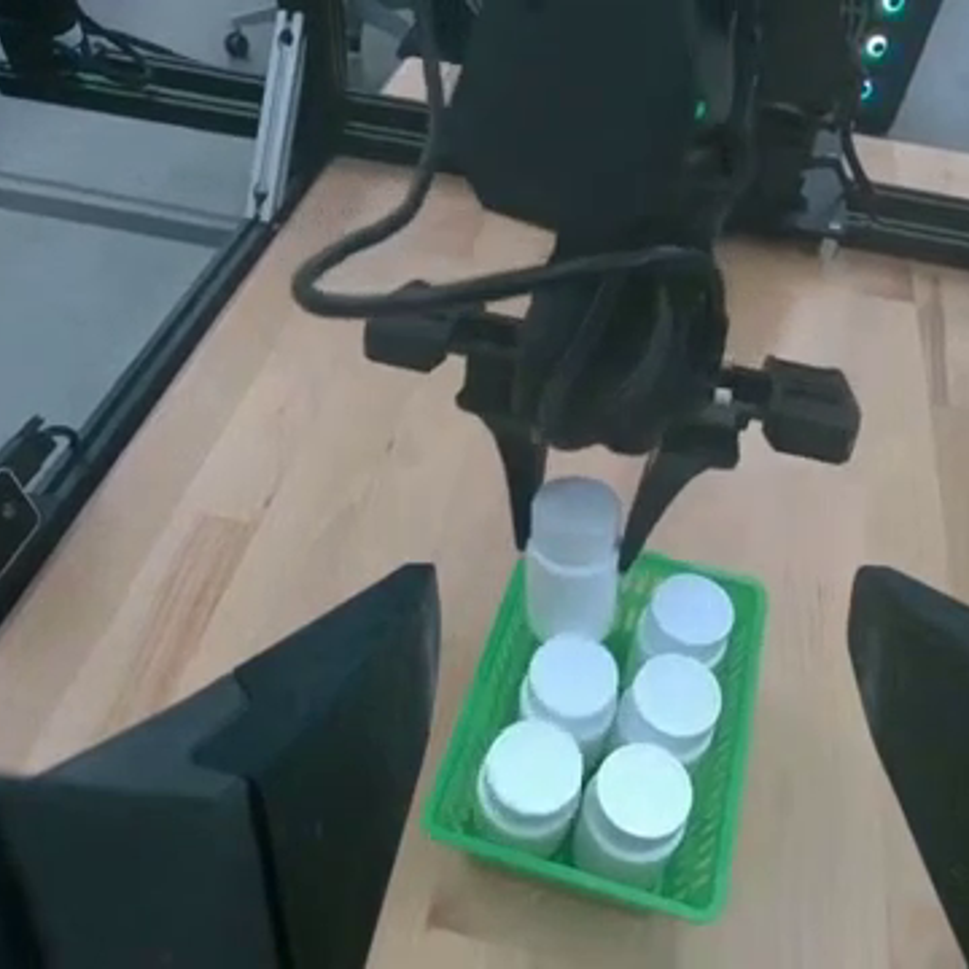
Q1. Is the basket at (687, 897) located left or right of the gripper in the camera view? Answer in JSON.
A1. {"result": "right"}

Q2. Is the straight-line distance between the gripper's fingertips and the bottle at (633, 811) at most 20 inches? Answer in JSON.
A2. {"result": true}

